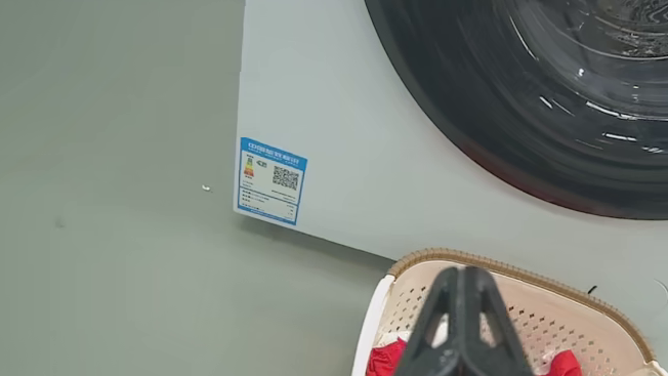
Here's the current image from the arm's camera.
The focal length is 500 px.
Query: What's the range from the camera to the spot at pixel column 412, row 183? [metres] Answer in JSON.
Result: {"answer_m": 0.520}
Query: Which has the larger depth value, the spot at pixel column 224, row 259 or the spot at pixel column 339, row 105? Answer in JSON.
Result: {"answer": "spot at pixel column 224, row 259"}
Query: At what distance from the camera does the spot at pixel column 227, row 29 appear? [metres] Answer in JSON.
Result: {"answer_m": 0.962}
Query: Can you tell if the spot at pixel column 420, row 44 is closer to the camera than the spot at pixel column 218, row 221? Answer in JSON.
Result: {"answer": true}
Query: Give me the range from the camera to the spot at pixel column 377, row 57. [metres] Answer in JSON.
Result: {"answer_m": 0.448}
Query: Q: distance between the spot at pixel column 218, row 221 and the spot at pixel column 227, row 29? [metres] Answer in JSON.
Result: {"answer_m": 0.442}
